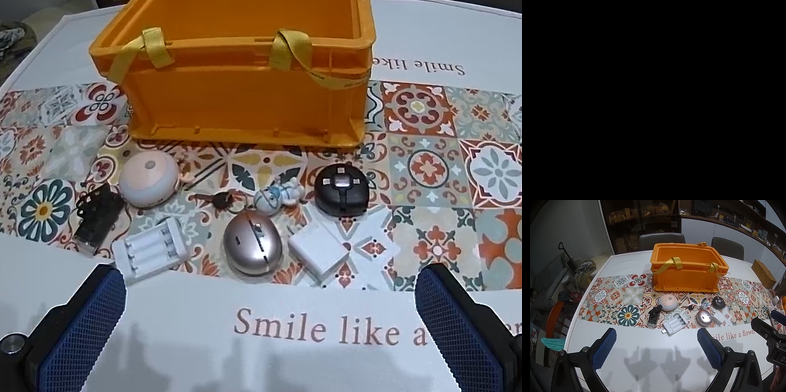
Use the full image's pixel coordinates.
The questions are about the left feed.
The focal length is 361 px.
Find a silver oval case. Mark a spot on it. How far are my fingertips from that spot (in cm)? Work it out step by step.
Where the fingertips would meet: pixel (273, 266), depth ≈ 12.9 cm
Silver oval case: pixel (251, 244), depth ≈ 31.3 cm
Forward = object depth - fingertip depth = 31.3 - 12.9 = 18.4 cm
Right of the fingertips ≈ -1.7 cm
Down from the fingertips ≈ 3.2 cm
Distance = √(forward² + right² + down²) = √(18.4² + (-1.7)² + 3.2²) = 18.8 cm
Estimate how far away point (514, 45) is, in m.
0.518
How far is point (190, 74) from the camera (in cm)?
34.2
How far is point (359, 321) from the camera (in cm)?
28.8
